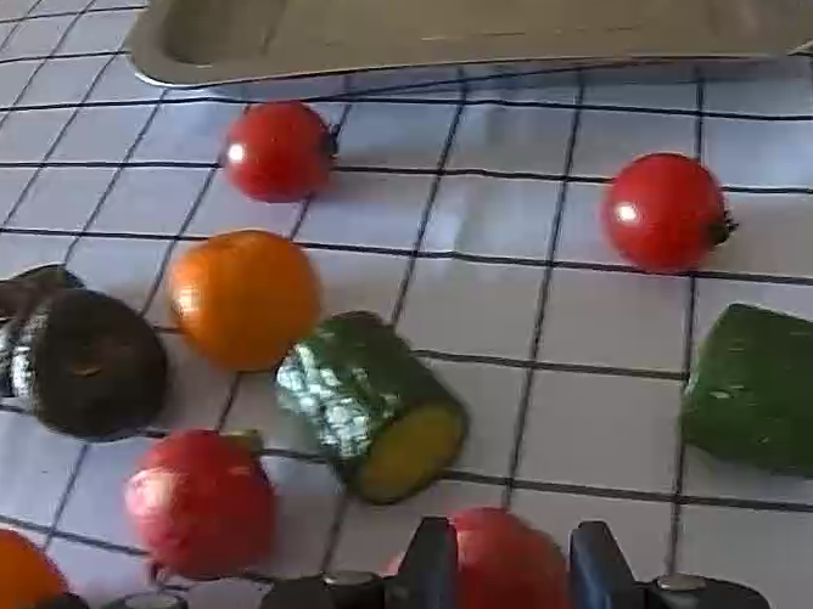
Prompt: To move the red fruit seen at (201, 500) off the picture by the shortest route, should it be slid right or left?
Response: Left.

Prompt: After img = np.flipud(img), which side of the red fruit seen at (201, 500) is the tomato seen at (667, 215) on, left or right?
Response: Right.

